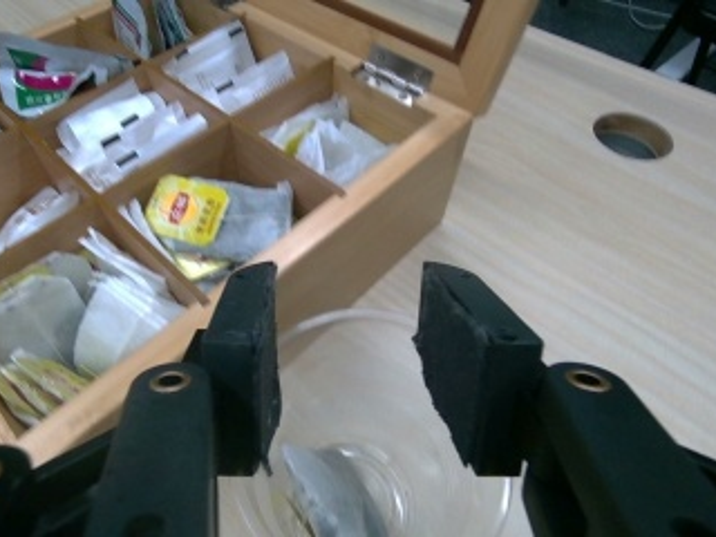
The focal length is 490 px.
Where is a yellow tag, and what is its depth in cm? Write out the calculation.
Position in the image: (186, 206)
Opposite edges: (150, 200), (222, 218)
Span in pixels = sqrt((222 - 150)^2 + (218 - 200)^2) = 74 px
True span ≈ 3.2 cm
Distance from the camera = focal length * true span / span in pixels = 490 * 3.2 / 74 = 21.2 cm
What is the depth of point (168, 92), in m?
0.248
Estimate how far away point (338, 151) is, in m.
0.222
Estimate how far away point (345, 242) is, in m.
0.199
